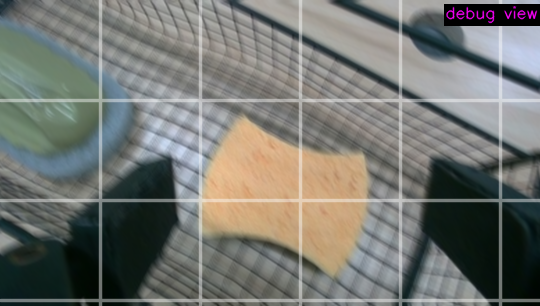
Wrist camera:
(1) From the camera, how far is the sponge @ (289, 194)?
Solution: 7.2 inches
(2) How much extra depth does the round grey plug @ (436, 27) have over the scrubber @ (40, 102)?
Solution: 3.7 inches
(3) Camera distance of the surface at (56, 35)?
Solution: 9.3 inches
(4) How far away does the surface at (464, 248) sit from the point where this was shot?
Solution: 3.0 inches
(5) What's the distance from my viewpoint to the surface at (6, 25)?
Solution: 8.4 inches
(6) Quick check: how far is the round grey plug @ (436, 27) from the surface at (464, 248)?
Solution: 9.9 inches
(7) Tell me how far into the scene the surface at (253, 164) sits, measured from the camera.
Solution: 7.3 inches
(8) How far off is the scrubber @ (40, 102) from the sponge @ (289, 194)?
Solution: 6.0 inches
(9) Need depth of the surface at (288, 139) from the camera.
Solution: 8.8 inches
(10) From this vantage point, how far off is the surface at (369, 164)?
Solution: 8.7 inches
